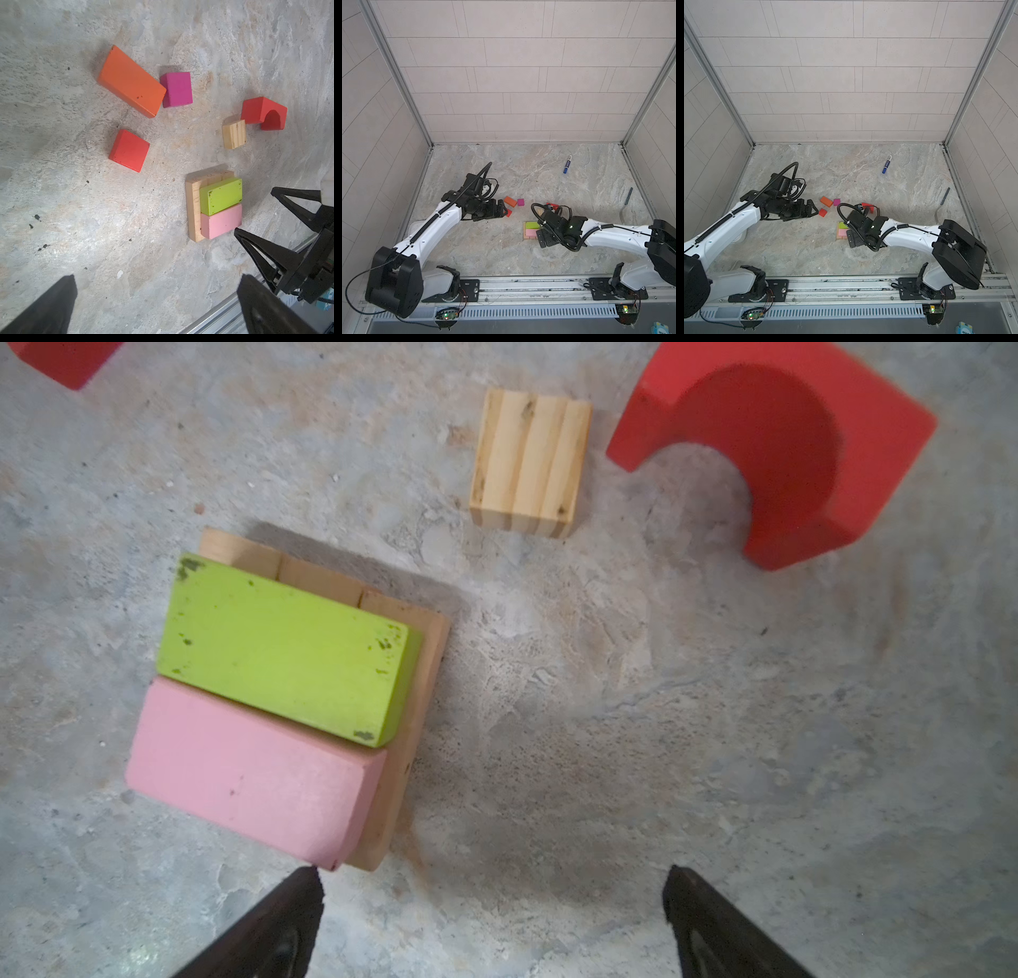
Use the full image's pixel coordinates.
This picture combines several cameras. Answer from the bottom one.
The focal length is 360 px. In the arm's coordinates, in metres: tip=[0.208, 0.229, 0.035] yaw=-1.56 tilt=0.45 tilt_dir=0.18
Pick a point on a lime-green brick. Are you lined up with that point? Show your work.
Lime-green brick: at (286, 644)
Going straight down, the gripper lands at: (493, 845)
Gap right in the picture: about -0.049 m
Gap up in the picture: about 0.060 m
Picture right, in the arm's axes = (cos(yaw), sin(yaw)) = (cos(-1.56), sin(-1.56)) = (0.011, -1.000)
Picture up, in the arm's axes = (-sin(yaw), cos(yaw)) = (1.000, 0.011)
Move = gap right * picture right + gap up * picture up = -0.049 * (0.011, -1.000) + 0.060 * (1.000, 0.011) = (0.059, 0.050) m
Target = tip + move = (0.208, 0.229) + (0.059, 0.050) = (0.267, 0.279) m
Distance to move = sqrt(0.059^2 + 0.050^2) = 0.077 m
Lined up (within 0.02 m)? 0.077 >= 0.02, so no
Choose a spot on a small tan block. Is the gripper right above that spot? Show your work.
Small tan block: at (526, 464)
Going straight down, the gripper lands at: (493, 845)
Gap right in the picture: about 0.010 m
Gap up in the picture: about 0.107 m
Picture right, in the arm's axes = (cos(yaw), sin(yaw)) = (cos(-1.56), sin(-1.56)) = (0.011, -1.000)
Picture up, in the arm's axes = (-sin(yaw), cos(yaw)) = (1.000, 0.011)
Move = gap right * picture right + gap up * picture up = 0.010 * (0.011, -1.000) + 0.107 * (1.000, 0.011) = (0.107, -0.009) m
Target = tip + move = (0.208, 0.229) + (0.107, -0.009) = (0.315, 0.220) m
Distance to move = sqrt(0.107^2 + (-0.009)^2) = 0.107 m
Lined up (within 0.02 m)? 0.107 >= 0.02, so no
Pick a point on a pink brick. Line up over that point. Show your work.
Pink brick: at (247, 765)
Going straight down, the gripper lands at: (493, 845)
Gap right in the picture: about -0.061 m
Gap up in the picture: about 0.031 m
Picture right, in the arm's axes = (cos(yaw), sin(yaw)) = (cos(-1.56), sin(-1.56)) = (0.011, -1.000)
Picture up, in the arm's axes = (-sin(yaw), cos(yaw)) = (1.000, 0.011)
Move = gap right * picture right + gap up * picture up = -0.061 * (0.011, -1.000) + 0.031 * (1.000, 0.011) = (0.030, 0.061) m
Target = tip + move = (0.208, 0.229) + (0.030, 0.061) = (0.238, 0.290) m
Distance to move = sqrt(0.030^2 + 0.061^2) = 0.068 m
Already lined up (within 0.02 m)? 0.068 >= 0.02, so no
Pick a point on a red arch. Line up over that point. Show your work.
Red arch: at (771, 453)
Going straight down, the gripper lands at: (493, 845)
Gap right in the picture: about 0.075 m
Gap up in the picture: about 0.107 m
Picture right, in the arm's axes = (cos(yaw), sin(yaw)) = (cos(-1.56), sin(-1.56)) = (0.011, -1.000)
Picture up, in the arm's axes = (-sin(yaw), cos(yaw)) = (1.000, 0.011)
Move = gap right * picture right + gap up * picture up = 0.075 * (0.011, -1.000) + 0.107 * (1.000, 0.011) = (0.108, -0.074) m
Target = tip + move = (0.208, 0.229) + (0.108, -0.074) = (0.316, 0.155) m
Distance to move = sqrt(0.108^2 + (-0.074)^2) = 0.131 m
Already lined up (within 0.02 m)? 0.131 >= 0.02, so no
